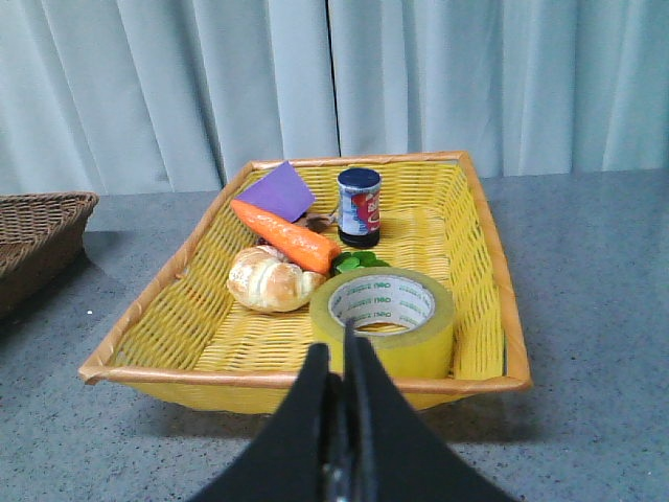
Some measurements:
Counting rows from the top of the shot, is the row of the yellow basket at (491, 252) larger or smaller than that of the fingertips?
The row number is smaller for the yellow basket at (491, 252).
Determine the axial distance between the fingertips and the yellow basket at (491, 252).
29.1 cm forward.
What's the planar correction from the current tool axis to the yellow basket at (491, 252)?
To line the gripper up with the yellow basket at (491, 252) in its own frame, it should move 12.5 cm to the right and 8.6 cm down.
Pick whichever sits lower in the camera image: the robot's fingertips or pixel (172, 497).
In the camera image, pixel (172, 497) appears lower than the robot's fingertips.
